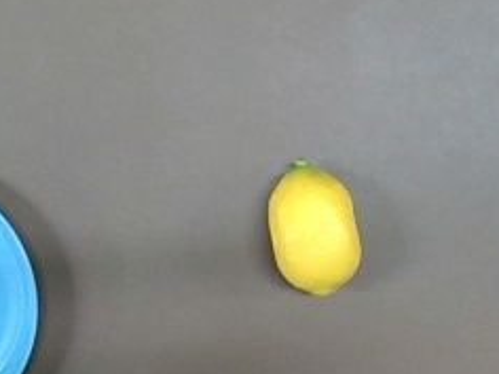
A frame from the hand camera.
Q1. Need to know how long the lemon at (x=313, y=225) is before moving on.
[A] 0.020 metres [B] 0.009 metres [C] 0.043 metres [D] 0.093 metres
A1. [D] 0.093 metres

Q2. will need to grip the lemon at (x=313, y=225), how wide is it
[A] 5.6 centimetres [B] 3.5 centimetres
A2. [A] 5.6 centimetres

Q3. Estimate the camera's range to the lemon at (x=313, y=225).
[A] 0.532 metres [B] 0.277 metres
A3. [A] 0.532 metres

